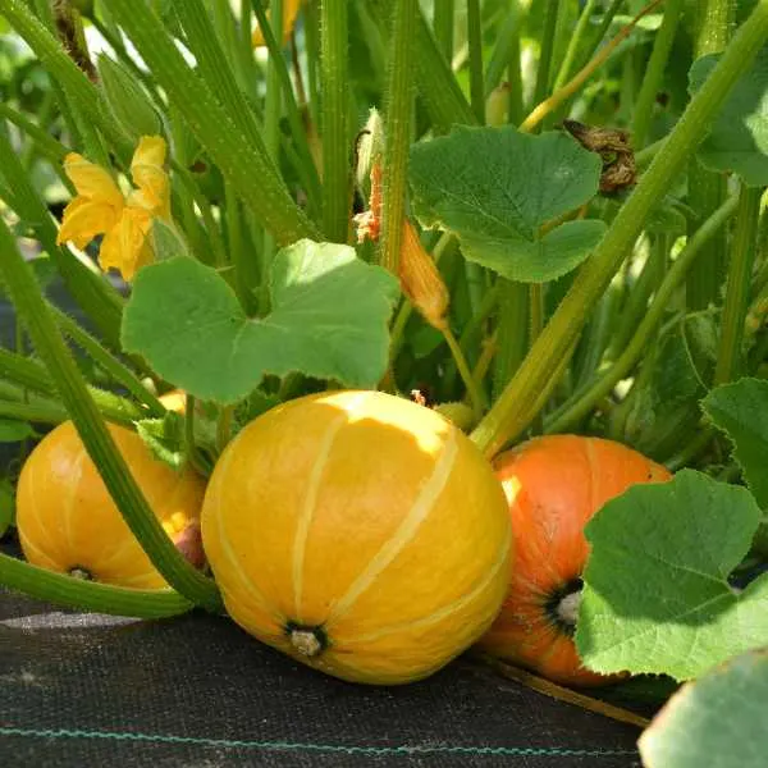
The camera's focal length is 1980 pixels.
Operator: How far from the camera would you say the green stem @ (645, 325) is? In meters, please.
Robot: roughly 1.459 m
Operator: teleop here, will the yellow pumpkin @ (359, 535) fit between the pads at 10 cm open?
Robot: no
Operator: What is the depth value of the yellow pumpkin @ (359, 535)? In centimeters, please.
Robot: roughly 122.2 cm
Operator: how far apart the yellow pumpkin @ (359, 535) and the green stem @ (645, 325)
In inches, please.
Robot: roughly 13.5 in
